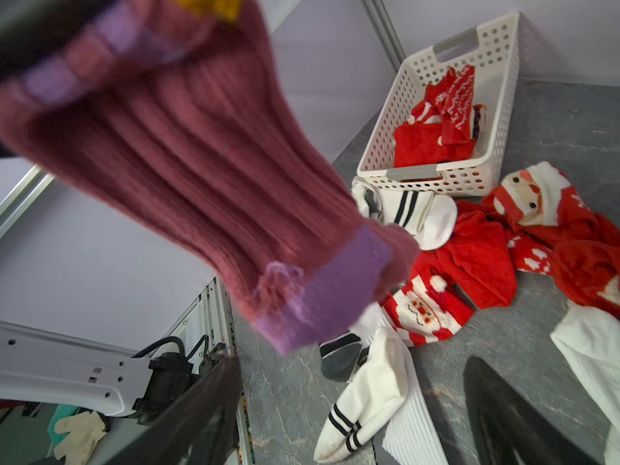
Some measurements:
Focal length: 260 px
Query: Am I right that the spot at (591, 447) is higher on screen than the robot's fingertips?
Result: no
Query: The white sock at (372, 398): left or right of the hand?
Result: right
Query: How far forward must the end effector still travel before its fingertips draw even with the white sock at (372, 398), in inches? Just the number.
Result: 4.9
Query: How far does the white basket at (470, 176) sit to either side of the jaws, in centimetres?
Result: 15.7 right
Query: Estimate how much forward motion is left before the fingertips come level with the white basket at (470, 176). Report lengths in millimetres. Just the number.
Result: 274
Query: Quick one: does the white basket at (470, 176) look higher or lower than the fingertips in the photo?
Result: higher
